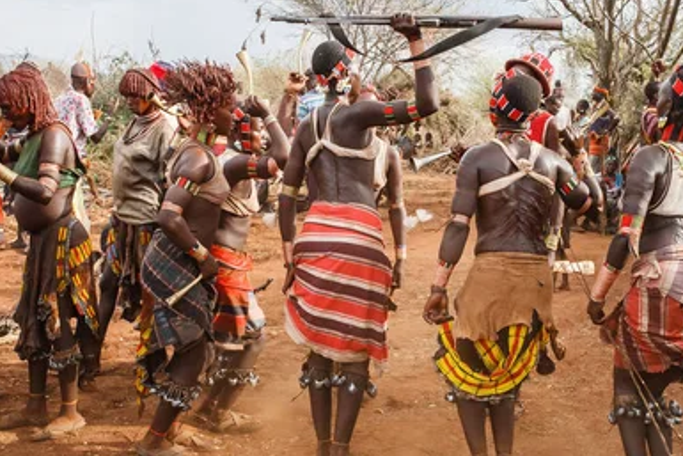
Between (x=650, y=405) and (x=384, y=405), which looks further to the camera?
(x=384, y=405)

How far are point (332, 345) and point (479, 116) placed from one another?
2100 cm

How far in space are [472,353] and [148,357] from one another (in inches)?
65.5

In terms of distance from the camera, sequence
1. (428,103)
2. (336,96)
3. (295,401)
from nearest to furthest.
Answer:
(428,103) < (336,96) < (295,401)

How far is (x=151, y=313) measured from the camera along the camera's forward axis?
14.3 feet

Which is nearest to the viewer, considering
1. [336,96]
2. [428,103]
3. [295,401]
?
[428,103]

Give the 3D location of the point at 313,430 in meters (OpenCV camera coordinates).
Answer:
(-0.16, 1.17, 4.91)

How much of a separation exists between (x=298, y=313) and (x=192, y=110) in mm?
1129

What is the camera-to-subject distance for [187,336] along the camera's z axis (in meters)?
4.20

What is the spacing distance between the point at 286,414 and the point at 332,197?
167 centimetres

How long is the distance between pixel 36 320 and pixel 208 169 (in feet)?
4.39

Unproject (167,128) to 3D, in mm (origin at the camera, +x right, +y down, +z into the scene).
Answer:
(-1026, -589, 5098)

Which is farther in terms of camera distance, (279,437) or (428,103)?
(279,437)

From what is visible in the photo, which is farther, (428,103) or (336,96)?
(336,96)

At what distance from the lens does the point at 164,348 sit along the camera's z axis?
4.34 metres

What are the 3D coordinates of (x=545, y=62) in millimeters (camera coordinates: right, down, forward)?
(1140, -923, 4655)

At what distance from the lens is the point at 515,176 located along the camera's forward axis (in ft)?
12.6

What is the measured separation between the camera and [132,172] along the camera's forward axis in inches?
198

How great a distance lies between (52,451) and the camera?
4.50m

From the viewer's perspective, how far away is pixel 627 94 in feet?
36.8

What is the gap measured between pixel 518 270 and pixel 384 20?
1287 mm

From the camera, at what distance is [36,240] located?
4.62m

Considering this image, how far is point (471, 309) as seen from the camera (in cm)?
388
